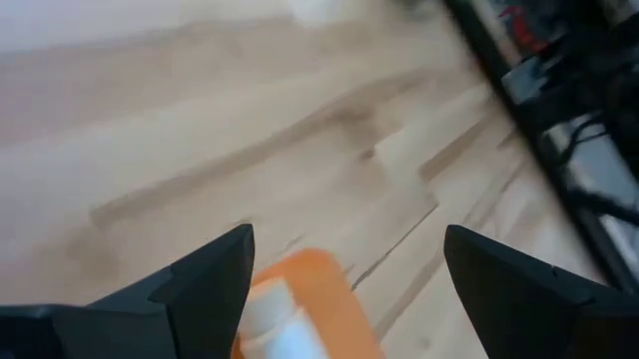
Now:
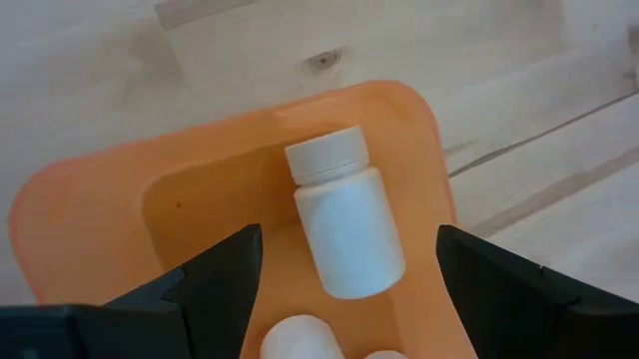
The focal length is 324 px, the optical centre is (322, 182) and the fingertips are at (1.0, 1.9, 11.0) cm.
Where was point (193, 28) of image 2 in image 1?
[125, 224]
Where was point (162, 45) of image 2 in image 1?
[98, 242]
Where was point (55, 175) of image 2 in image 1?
out of view
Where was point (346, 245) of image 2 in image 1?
out of view
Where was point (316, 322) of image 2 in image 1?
out of view
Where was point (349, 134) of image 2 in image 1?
[279, 288]
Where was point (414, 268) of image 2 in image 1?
out of view
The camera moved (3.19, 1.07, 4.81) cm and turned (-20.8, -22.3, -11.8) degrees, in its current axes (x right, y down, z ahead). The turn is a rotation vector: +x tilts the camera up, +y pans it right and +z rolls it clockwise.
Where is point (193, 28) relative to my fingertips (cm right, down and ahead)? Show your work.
In image 1: (125, 224)
Lens distortion: small
With the camera's turn undone = (125, 224) rotated by (20.8, 22.3, 11.8) degrees = (275, 81)
Parallax in x = 275 − 193 = 82 px
Pixels from centre = 275 − 322 = -47 px
Depth = (focal length × move right − pixels from centre × move ahead) / parallax = (324 × 3.19 − (-47) × 4.81) / 82 = (1033.56 − (-226.07)) / 82 = 1259.63 / 82 = 15.4 cm
Right of the camera = (x − centre x) × depth / focal length = (193 − 322) × 15.4 / 324 = -6.1 cm
Down from the camera = (y − centre y) × depth / focal length = (28 − 182) × 15.4 / 324 = -7.3 cm
Offset = (right, down, depth) − fingertips = (-6.1, -7.3, 15.4) − (1.0, 1.9, 11.0) = (-7.1, -9.2, 4.4) cm
Between the fingers? no
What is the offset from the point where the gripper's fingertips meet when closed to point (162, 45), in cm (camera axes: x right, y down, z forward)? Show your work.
In image 1: (98, 242)
Lens distortion: small
With the camera's turn undone = (98, 242) rotated by (20.8, 22.3, 11.8) degrees = (254, 94)
Parallax in x = 254 − 162 = 92 px
Pixels from centre = 254 − 322 = -68 px
Depth = (focal length × move right − pixels from centre × move ahead) / parallax = (324 × 3.19 − (-68) × 4.81) / 92 = (1033.56 − (-327.08)) / 92 = 1360.64 / 92 = 14.8 cm
Right of the camera = (x − centre x) × depth / focal length = (162 − 322) × 14.8 / 324 = -7.3 cm
Down from the camera = (y − centre y) × depth / focal length = (45 − 182) × 14.8 / 324 = -6.3 cm
Offset = (right, down, depth) − fingertips = (-7.3, -6.3, 14.8) − (1.0, 1.9, 11.0) = (-8.3, -8.2, 3.8) cm
Between the fingers? no
